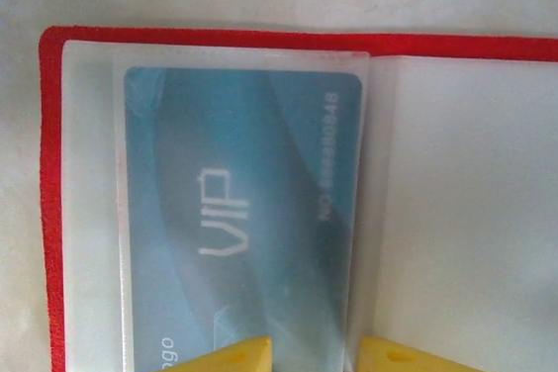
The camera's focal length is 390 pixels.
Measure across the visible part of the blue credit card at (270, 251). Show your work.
Actual span ≈ 5.6 cm
Endpoints: (130, 247), (349, 254)
Span in the image = √((349 − 130)² + (254 − 247)²) = 219 px
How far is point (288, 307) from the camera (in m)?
0.094
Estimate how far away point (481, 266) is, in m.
0.085
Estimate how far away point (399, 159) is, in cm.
8.5
